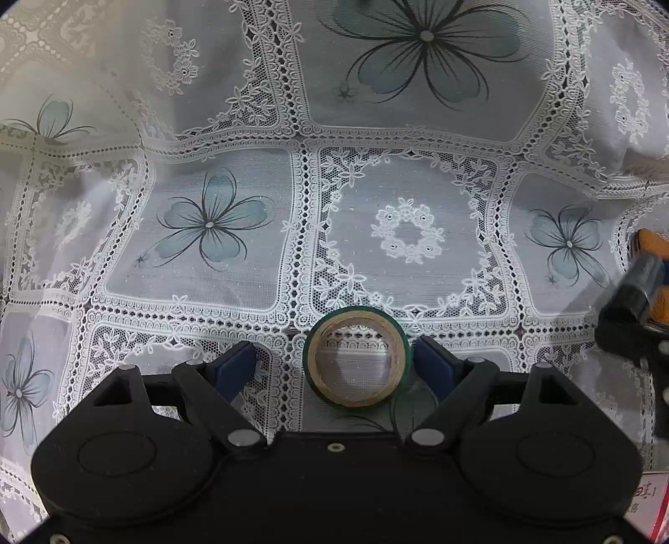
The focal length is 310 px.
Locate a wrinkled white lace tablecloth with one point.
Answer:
[209,272]

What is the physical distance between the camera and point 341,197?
18.8 centimetres

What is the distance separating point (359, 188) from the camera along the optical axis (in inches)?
7.36

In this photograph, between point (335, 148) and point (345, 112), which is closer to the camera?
point (345, 112)

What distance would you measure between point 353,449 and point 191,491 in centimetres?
3.4

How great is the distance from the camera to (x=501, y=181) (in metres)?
0.170

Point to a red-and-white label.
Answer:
(648, 502)

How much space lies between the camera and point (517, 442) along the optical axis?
0.051 meters

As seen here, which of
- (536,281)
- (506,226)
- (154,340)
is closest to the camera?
(154,340)

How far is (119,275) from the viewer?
6.17 inches

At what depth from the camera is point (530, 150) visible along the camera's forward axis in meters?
0.136

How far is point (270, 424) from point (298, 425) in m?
0.013

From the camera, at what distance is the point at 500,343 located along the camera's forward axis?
0.149m

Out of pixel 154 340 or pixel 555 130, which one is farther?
pixel 154 340

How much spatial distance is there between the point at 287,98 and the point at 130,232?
13.4 cm

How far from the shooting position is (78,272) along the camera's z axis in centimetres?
15.4

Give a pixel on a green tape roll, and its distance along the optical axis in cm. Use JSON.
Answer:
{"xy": [358, 356], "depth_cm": 14.6}

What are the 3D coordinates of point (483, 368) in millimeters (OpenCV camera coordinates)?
(49, 32, 91)

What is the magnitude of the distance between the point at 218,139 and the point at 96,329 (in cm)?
13.5

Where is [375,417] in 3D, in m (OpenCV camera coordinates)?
(0.018, 0.068, 0.133)
